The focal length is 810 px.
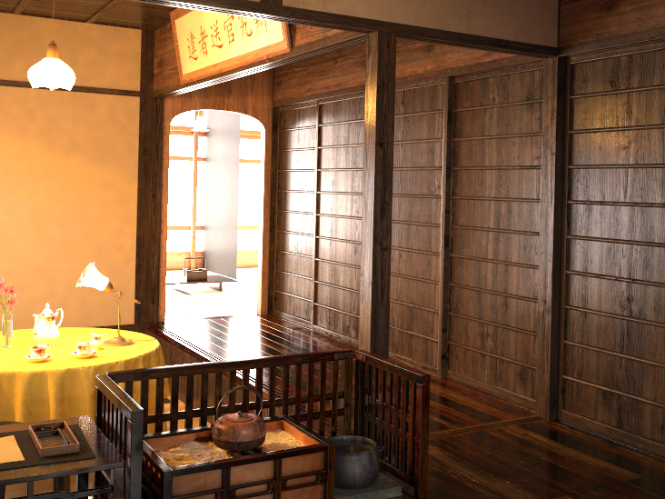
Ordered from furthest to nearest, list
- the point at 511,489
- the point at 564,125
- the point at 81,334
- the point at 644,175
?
the point at 81,334
the point at 564,125
the point at 644,175
the point at 511,489

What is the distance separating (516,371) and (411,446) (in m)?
1.59

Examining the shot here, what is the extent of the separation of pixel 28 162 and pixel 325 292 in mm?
2670

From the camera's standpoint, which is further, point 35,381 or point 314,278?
point 314,278

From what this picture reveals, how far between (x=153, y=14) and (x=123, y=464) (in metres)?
4.63

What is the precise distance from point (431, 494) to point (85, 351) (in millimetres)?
2264

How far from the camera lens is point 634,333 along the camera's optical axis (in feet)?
13.1

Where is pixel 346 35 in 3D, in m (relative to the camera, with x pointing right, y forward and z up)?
(0.07, 4.03, 1.08)

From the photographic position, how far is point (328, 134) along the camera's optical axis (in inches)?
267

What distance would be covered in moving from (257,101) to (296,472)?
517 centimetres

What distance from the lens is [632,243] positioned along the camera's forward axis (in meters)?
3.95

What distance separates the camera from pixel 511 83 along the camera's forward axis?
475cm

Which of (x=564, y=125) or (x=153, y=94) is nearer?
(x=564, y=125)

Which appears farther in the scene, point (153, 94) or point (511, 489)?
point (153, 94)

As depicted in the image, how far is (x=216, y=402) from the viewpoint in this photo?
3497mm

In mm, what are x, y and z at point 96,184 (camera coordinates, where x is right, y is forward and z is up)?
(-2018, 7034, 567)

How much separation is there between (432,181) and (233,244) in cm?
579

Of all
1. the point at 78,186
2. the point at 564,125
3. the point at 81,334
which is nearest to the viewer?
the point at 564,125

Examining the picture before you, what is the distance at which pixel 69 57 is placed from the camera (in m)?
6.84

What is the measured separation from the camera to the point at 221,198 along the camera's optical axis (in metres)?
11.3

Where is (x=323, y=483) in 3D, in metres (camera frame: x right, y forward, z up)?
(-0.03, 3.05, -0.86)

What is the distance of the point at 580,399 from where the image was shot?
4.33 meters

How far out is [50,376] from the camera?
439cm
